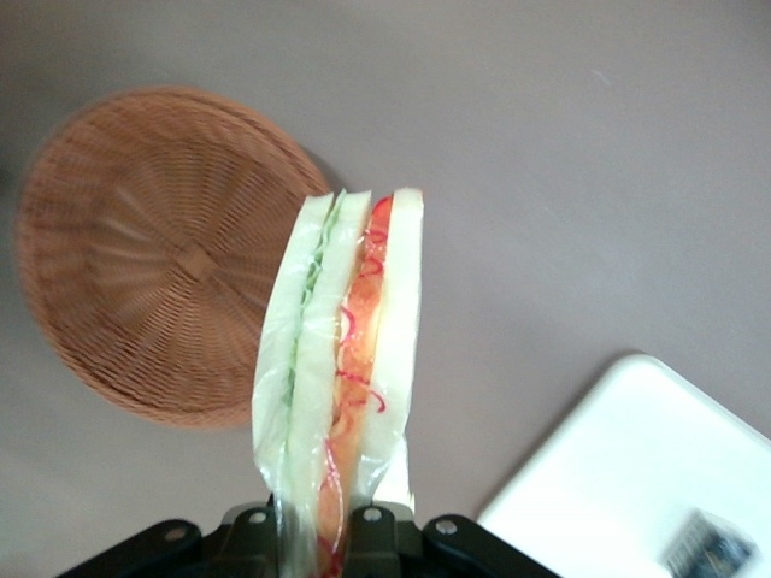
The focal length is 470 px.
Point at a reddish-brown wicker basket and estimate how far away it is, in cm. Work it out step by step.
Position in the image: (162, 199)
Opposite edges: (104, 395), (208, 94)
Size in the image = √((208 - 104)² + (395 - 94)²) = 318 px
Physical size ≈ 28.0 cm
Distance from the camera = focal length × physical size / size in the image = 470 × 28.0 / 318 = 41.4 cm
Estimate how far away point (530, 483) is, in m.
0.478
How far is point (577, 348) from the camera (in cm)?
44.9
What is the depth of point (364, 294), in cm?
14.9
